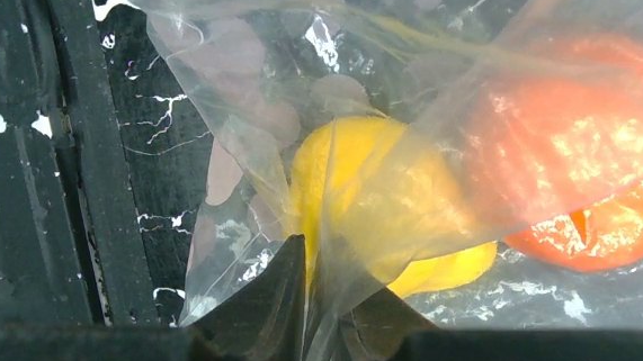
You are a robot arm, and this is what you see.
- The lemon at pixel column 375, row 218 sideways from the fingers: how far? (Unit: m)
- right: 0.020m
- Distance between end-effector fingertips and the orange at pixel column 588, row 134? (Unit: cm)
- 9.5cm
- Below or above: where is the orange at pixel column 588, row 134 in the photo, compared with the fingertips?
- above
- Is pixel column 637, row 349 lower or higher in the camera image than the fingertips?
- lower
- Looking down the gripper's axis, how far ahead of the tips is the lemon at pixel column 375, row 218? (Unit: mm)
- 13mm
